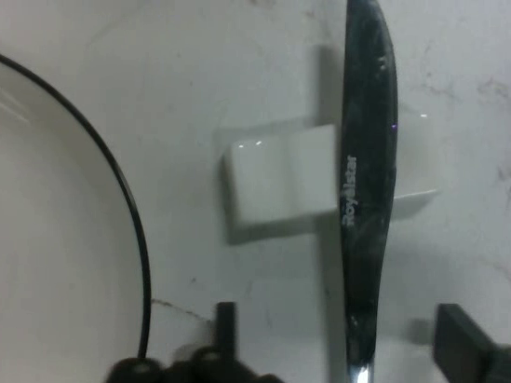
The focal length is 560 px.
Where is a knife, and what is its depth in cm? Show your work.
Position in the image: (365, 213)
Edge pixels: (339, 205), (391, 207)
Size in pixels = √((391 − 339)² + (207 − 205)²) = 52 px
True size ≈ 1.7 cm
Depth = focal length × true size / size in pixels = 560 × 1.7 / 52 = 18.3 cm
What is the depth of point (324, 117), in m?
0.211
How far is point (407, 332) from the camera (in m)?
0.205
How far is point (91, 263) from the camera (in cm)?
20.4
